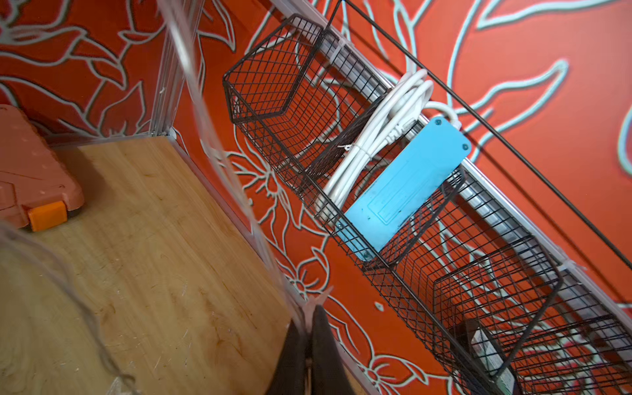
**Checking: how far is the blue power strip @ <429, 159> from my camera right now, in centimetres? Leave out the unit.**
22.8

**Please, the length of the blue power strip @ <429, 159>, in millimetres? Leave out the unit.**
142

